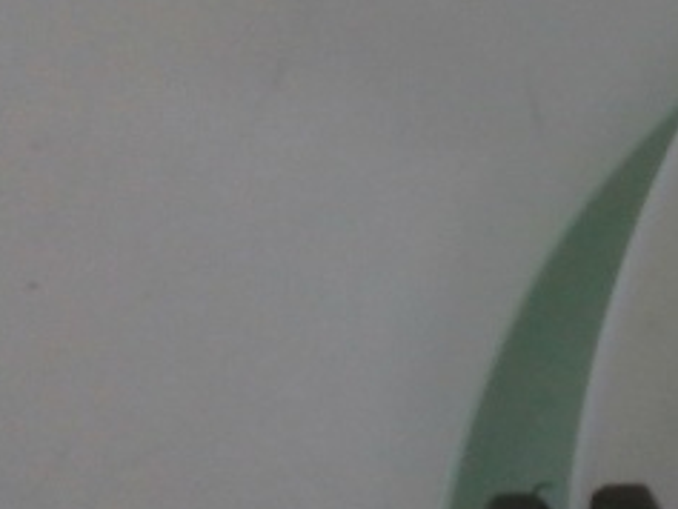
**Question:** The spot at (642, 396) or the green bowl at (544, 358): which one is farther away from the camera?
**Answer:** the green bowl at (544, 358)

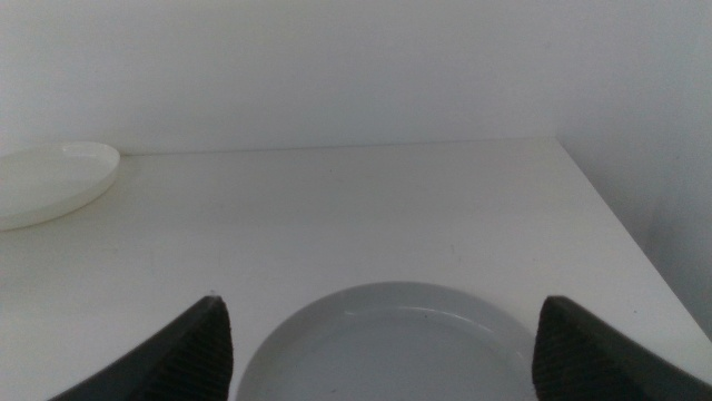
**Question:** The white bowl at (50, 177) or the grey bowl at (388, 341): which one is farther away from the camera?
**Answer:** the white bowl

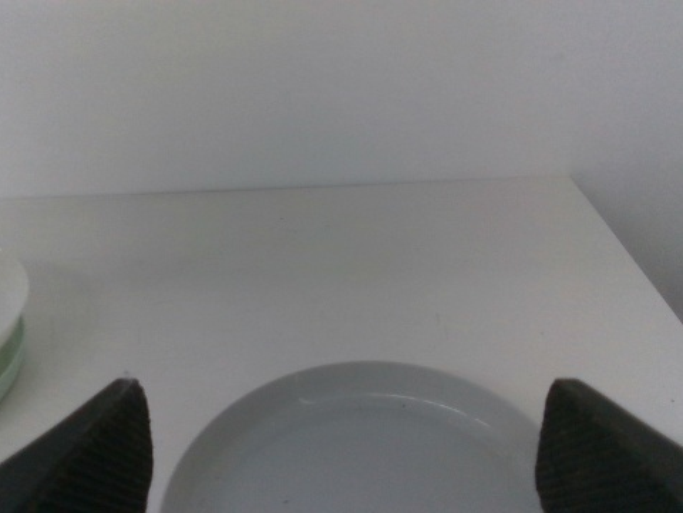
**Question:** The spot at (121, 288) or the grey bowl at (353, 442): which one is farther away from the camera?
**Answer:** the spot at (121, 288)

